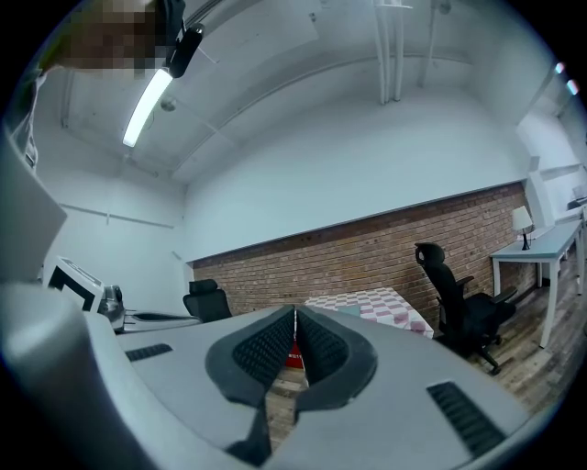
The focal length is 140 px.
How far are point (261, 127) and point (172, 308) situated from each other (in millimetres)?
3438

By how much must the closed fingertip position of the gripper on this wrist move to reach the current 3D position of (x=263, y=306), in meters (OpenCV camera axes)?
(-0.379, 0.830, 1.496)

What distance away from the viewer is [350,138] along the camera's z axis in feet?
4.210

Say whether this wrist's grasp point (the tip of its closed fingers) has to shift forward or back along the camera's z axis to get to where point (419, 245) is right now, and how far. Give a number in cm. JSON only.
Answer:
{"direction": "forward", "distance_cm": 70.6}

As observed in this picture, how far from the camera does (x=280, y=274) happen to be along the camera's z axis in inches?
61.99

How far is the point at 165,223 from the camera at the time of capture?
2.158 m

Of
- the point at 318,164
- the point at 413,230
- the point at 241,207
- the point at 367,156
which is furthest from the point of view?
the point at 241,207

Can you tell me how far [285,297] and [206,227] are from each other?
5.553 ft

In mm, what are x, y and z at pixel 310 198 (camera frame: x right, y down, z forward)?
(163, -379, 1392)

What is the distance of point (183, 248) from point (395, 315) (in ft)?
10.878

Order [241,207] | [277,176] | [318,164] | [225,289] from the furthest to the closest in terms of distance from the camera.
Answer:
[225,289], [241,207], [277,176], [318,164]

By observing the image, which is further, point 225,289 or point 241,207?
point 225,289

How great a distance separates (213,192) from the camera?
2.119 metres

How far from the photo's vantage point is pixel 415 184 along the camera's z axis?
0.995 metres

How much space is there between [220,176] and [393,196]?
2463 millimetres

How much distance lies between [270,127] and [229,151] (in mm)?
842

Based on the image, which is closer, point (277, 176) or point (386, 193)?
point (386, 193)

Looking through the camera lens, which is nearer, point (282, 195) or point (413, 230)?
point (413, 230)

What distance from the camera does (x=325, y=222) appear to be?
1.304 m

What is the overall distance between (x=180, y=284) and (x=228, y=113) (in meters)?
2.990

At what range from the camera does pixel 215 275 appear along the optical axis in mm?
2029

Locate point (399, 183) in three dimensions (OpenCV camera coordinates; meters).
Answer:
(0.967, -0.484, 1.057)

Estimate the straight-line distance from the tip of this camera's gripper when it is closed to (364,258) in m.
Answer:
1.327

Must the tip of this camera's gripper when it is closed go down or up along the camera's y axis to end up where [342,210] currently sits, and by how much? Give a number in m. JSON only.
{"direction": "up", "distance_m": 0.286}

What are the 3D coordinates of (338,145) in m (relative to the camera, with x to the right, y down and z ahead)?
(0.487, -0.991, 1.331)

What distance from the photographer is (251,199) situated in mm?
1714

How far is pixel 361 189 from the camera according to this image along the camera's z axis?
119.6cm
